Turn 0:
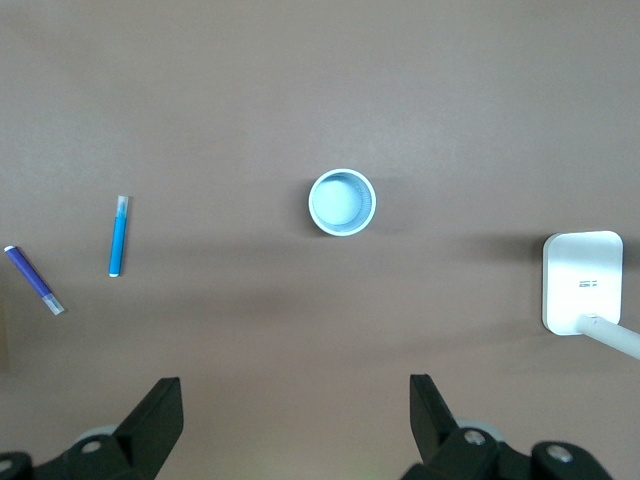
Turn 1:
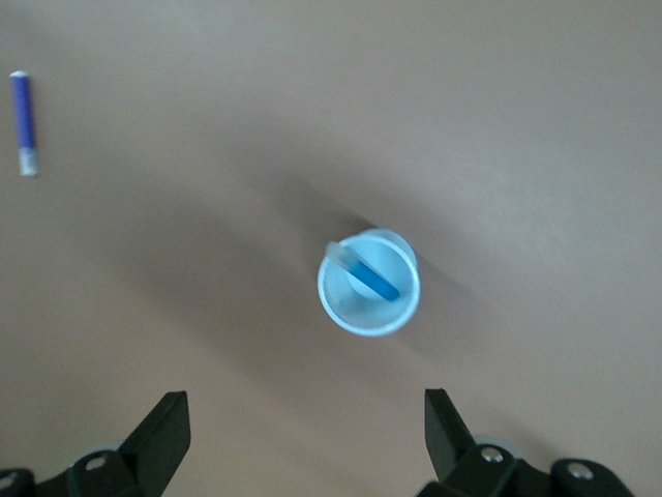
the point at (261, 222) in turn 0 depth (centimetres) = 61.7
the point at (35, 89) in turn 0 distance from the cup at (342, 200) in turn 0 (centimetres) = 50.2
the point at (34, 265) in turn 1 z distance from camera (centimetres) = 56.9
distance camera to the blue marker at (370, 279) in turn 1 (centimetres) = 37.5
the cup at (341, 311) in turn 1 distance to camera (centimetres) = 37.1
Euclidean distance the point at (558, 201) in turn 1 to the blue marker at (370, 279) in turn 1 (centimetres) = 20.2
